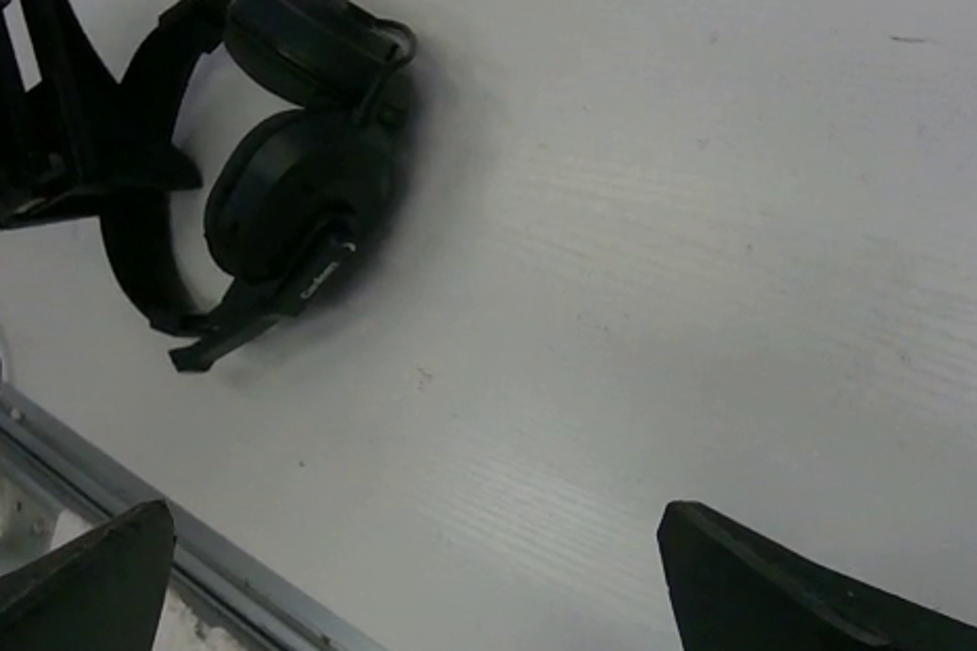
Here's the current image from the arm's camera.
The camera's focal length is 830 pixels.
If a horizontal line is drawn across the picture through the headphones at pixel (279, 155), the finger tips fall below it.
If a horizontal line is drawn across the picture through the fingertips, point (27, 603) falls below it.
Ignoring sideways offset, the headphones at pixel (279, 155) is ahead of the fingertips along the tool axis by 197 millimeters.
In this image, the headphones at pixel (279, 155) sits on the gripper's left.
